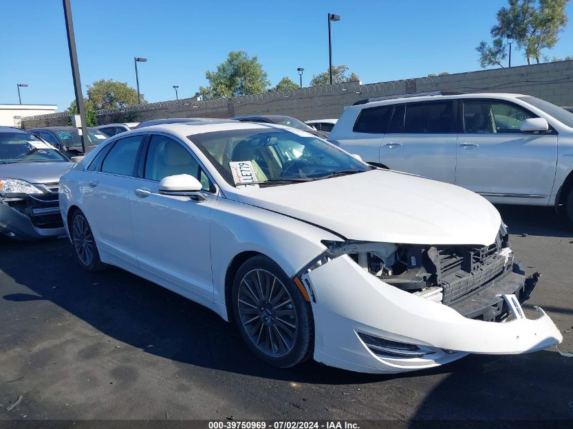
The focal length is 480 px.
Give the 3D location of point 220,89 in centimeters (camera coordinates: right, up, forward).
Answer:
(-642, 1213, 4694)

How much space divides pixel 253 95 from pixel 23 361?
78.7 ft

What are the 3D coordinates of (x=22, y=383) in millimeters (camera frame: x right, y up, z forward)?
(-1817, -1161, 3326)

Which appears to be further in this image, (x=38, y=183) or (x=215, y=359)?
(x=38, y=183)

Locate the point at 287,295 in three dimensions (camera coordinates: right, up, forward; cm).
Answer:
(0, -52, 310)

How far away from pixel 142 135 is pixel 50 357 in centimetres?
216

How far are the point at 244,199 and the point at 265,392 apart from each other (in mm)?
1310

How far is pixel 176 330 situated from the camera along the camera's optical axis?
400cm

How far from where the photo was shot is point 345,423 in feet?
8.82

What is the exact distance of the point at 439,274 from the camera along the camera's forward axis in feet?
9.65

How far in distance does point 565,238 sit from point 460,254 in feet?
12.5

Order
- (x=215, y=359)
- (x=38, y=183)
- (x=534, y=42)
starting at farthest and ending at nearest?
(x=534, y=42), (x=38, y=183), (x=215, y=359)

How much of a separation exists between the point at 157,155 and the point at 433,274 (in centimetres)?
272

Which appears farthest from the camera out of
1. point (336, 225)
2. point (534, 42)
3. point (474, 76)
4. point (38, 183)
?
point (534, 42)

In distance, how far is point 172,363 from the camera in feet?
11.4

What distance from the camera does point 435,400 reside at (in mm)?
2834

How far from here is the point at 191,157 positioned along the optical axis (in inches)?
158

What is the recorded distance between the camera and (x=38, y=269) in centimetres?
590

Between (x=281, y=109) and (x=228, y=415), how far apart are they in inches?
909

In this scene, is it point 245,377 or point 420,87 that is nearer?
point 245,377

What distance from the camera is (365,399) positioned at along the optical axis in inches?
114

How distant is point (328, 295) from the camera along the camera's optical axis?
2799mm

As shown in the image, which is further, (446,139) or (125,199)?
(446,139)
